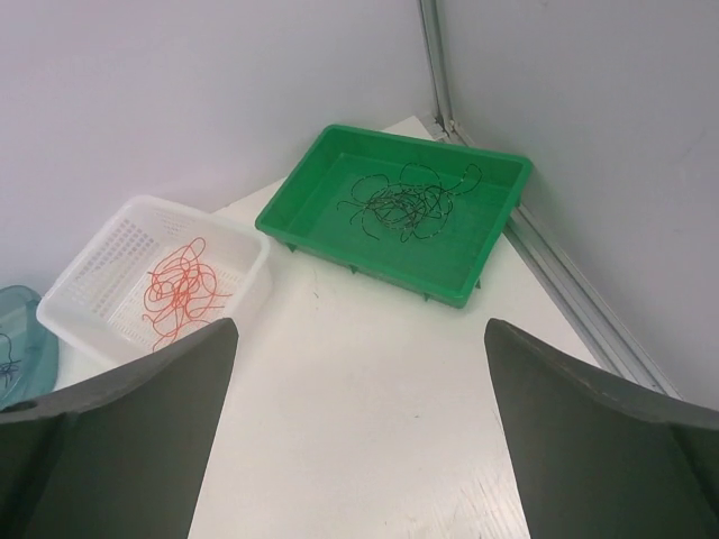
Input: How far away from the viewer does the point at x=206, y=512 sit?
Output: ~21.8 in
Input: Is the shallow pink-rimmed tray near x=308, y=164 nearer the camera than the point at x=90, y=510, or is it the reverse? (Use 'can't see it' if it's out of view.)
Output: can't see it
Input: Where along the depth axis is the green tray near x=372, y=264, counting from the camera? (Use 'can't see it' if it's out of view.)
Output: ~24.1 in
